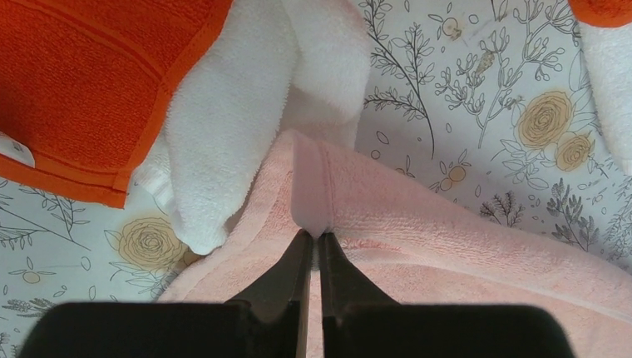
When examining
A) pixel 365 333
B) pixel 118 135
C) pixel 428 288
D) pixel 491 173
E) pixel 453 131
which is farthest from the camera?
pixel 428 288

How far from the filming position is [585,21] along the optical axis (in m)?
0.176

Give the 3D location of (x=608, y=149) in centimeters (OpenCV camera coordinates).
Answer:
(21.2, -2.1, 25.4)

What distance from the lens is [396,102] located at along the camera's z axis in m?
0.210

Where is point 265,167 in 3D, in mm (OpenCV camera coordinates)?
(-25, -5, 177)

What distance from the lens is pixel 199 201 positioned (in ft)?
0.572

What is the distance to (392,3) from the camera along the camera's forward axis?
7.29 inches

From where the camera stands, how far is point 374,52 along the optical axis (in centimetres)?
19.4

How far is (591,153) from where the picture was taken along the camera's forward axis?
0.253 metres

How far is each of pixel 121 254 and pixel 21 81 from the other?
0.375ft

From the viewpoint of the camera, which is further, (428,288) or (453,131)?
(428,288)

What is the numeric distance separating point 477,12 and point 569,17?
0.192 feet

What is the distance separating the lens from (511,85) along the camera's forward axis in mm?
217

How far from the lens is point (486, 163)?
241 mm

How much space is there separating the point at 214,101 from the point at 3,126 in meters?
0.099

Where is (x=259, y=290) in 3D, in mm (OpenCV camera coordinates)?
(-13, 26, 84)

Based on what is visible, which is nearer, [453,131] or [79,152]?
[79,152]

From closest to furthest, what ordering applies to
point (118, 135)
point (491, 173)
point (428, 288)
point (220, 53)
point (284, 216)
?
point (220, 53)
point (118, 135)
point (284, 216)
point (491, 173)
point (428, 288)

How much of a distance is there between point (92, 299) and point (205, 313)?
0.832 ft

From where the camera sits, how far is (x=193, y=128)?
0.156 metres

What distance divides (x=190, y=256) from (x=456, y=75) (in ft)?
0.656

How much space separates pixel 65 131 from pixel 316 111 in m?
0.115

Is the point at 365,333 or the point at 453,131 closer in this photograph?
the point at 365,333
